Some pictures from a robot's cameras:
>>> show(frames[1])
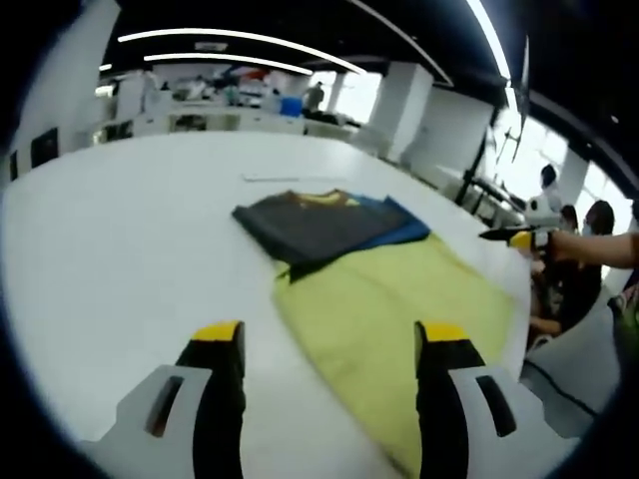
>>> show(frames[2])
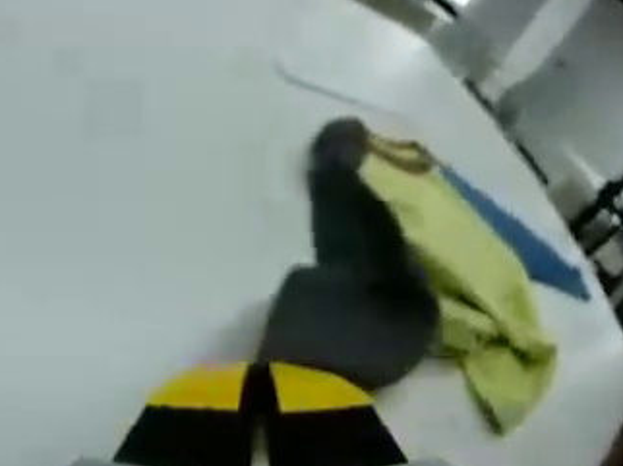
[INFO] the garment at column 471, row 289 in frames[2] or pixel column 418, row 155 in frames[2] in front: The garment at column 471, row 289 in frames[2]
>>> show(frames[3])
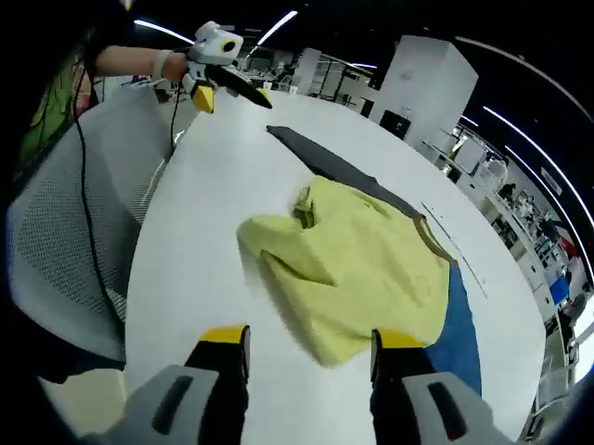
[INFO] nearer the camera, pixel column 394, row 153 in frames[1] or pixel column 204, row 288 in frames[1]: Pixel column 204, row 288 in frames[1]
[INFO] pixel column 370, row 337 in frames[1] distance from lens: 7 inches
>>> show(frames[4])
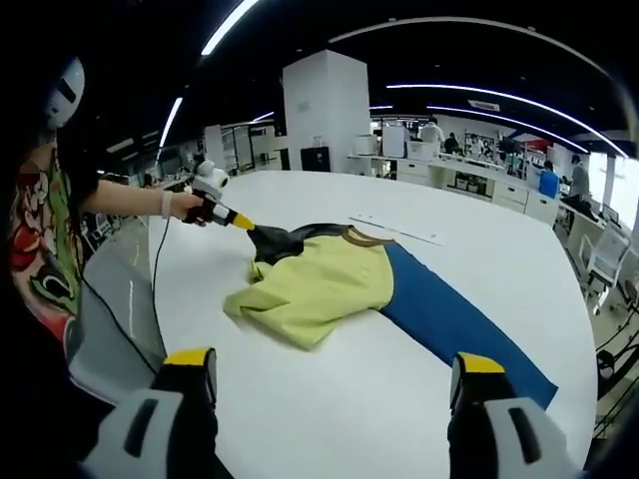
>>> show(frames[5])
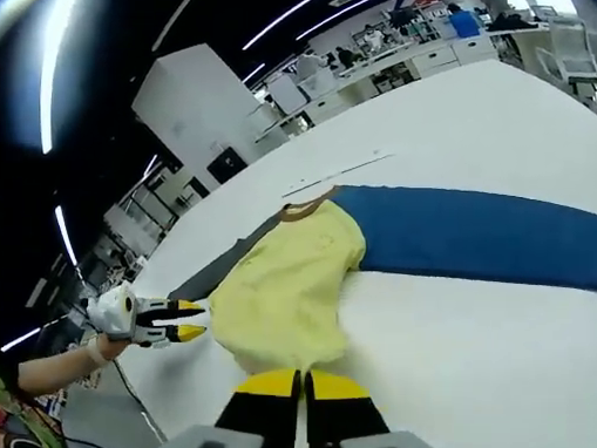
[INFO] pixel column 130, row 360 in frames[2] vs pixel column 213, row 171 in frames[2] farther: Pixel column 213, row 171 in frames[2]
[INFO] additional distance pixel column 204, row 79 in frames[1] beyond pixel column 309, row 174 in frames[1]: 123 inches
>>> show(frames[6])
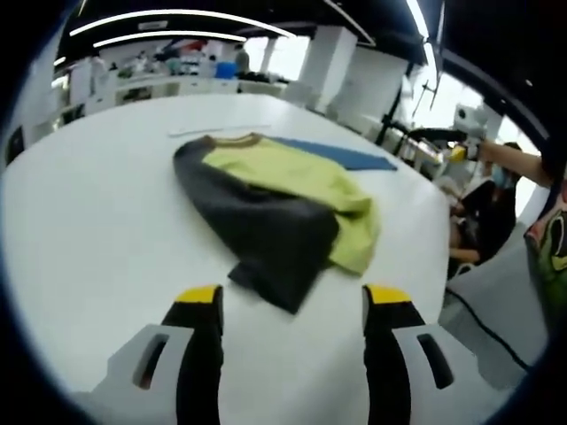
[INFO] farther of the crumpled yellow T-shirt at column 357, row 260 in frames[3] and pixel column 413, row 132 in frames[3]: Pixel column 413, row 132 in frames[3]
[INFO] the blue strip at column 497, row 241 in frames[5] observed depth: 7 inches
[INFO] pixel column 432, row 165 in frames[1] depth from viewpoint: 164 inches
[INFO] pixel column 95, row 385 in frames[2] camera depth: 7 inches
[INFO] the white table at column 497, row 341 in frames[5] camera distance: 5 inches
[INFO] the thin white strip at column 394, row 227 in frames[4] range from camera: 22 inches
